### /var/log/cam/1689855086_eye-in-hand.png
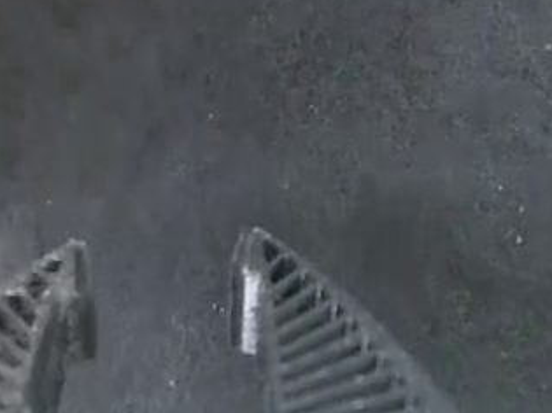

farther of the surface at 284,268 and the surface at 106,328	surface at 106,328
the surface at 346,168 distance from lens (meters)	0.178
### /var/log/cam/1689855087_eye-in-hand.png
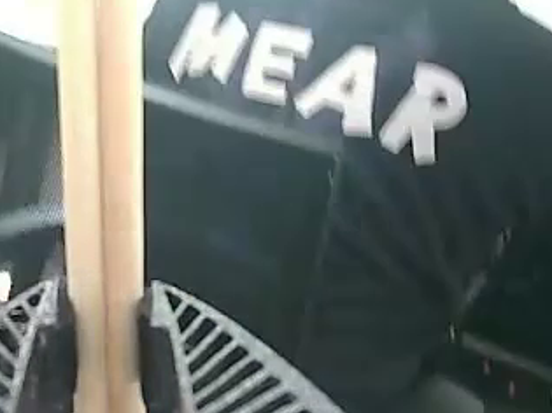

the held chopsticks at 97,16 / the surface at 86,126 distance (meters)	0.016
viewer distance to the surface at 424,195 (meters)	0.587
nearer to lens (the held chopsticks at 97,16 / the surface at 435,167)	held chopsticks at 97,16
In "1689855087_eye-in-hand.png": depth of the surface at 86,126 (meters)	0.111
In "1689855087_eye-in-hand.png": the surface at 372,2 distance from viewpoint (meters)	0.591
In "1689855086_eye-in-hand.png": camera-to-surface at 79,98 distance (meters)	0.172
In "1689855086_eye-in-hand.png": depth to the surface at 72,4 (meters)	0.175
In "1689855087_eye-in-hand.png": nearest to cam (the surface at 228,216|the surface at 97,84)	surface at 97,84
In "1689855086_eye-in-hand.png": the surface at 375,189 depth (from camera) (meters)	0.178
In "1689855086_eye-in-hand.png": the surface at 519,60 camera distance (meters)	0.185
